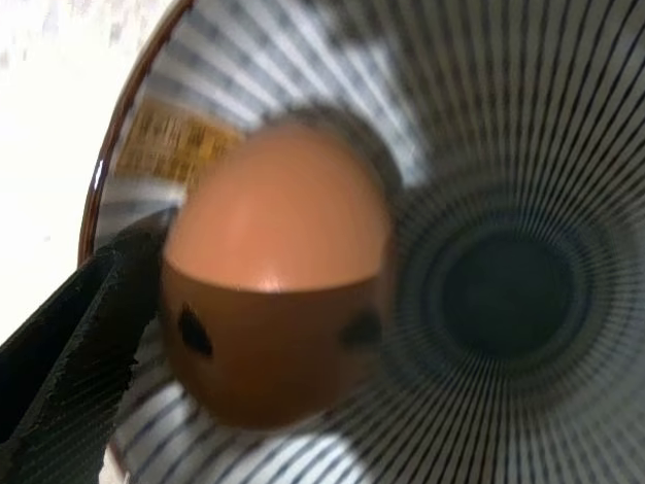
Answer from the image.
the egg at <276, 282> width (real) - 1.6 inches
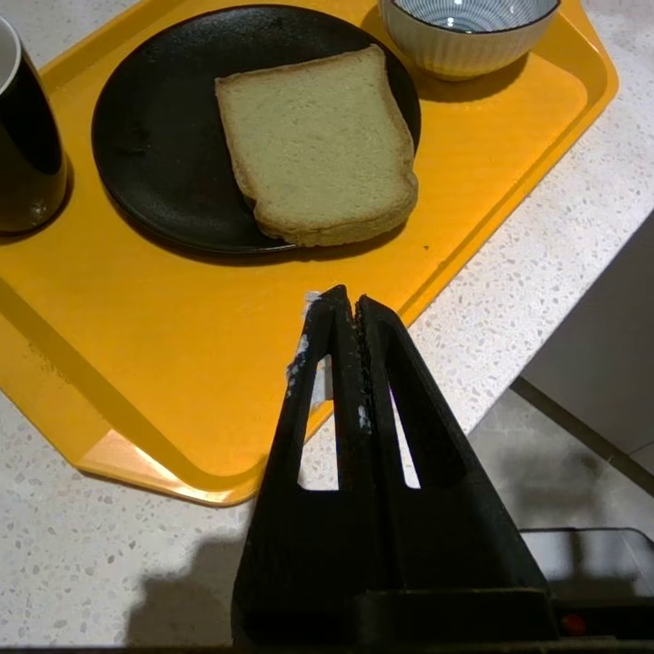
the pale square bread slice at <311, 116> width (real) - 4.0 inches
